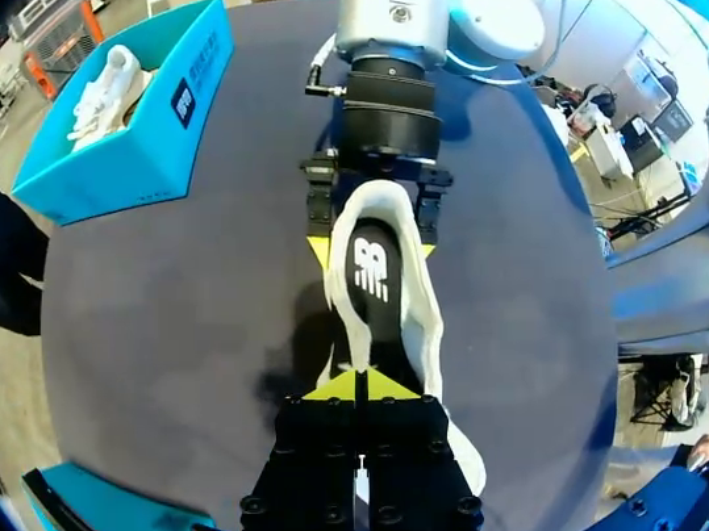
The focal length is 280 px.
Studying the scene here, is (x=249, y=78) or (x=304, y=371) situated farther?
(x=249, y=78)

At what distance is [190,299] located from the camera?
27.2 centimetres

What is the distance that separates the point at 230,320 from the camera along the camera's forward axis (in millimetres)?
271

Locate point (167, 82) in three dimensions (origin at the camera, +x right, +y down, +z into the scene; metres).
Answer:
(-0.214, -0.206, 0.209)

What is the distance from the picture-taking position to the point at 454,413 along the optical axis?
0.863 ft

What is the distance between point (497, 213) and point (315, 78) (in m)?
0.28

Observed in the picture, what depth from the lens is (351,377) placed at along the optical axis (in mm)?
103

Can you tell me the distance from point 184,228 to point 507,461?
1.632 feet

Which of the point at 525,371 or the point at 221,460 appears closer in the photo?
the point at 221,460

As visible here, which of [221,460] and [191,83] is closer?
[221,460]

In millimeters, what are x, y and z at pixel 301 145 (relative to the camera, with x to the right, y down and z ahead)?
(-70, -157, 335)

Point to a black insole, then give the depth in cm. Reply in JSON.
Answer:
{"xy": [371, 271], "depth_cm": 25.7}

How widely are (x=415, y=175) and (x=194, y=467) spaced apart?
1.280 ft

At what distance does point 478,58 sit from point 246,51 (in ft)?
1.41

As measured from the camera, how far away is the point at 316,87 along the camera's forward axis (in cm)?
19.7

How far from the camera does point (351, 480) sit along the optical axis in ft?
0.19

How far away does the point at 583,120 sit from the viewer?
55.85 inches

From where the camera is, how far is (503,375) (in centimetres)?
27.7
